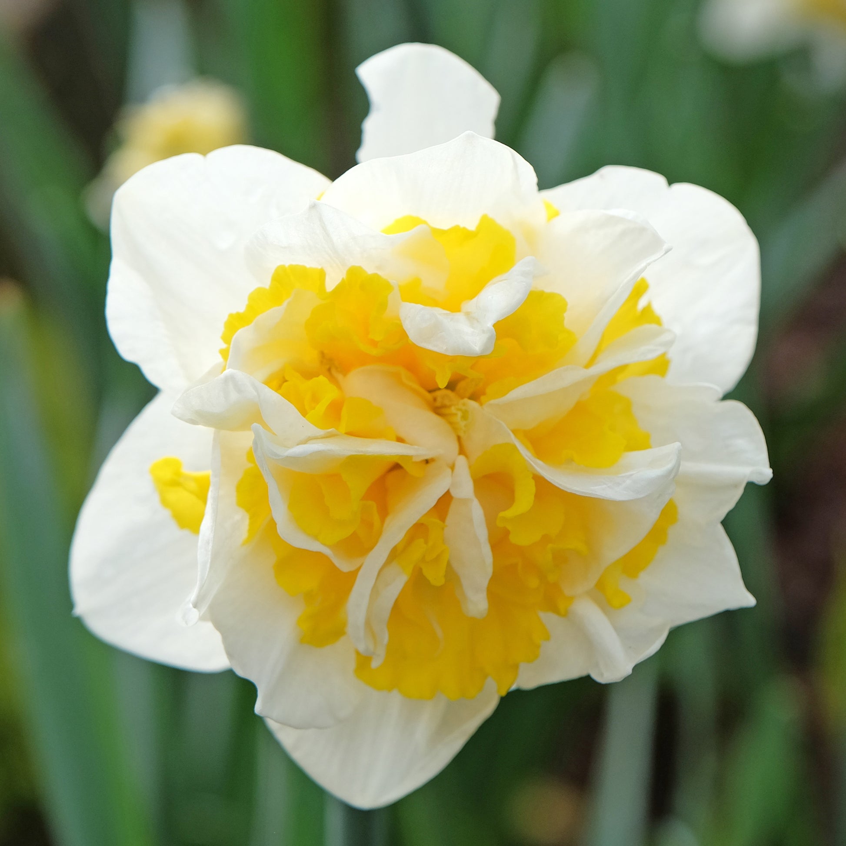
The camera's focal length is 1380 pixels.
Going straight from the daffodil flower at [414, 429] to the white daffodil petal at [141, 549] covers 4.3 centimeters.
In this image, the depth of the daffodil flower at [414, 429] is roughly 15.4 centimeters.
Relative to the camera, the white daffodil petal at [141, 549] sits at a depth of 17.4 centimeters.
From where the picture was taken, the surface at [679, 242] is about 17.0 centimeters away.
